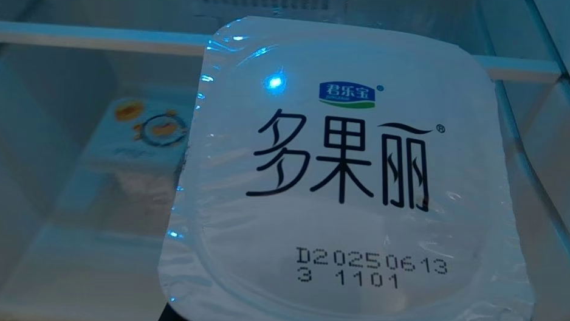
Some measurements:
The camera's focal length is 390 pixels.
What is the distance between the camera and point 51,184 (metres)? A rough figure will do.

Seen from the camera, point 51,184 lies at a depth of 0.30m.

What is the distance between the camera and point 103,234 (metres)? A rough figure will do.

Seen from the camera, point 103,234 lies at a depth of 0.29m.

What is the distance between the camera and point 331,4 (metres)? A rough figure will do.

Seen from the camera, point 331,4 lies at a depth of 0.28m.

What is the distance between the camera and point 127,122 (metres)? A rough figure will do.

Seen from the camera, point 127,122 lies at a depth of 0.28m.

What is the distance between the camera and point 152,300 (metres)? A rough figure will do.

Seen from the camera, point 152,300 lies at a depth of 0.26m.

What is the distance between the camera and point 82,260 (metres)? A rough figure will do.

Seen from the camera, point 82,260 lies at a depth of 0.28m.

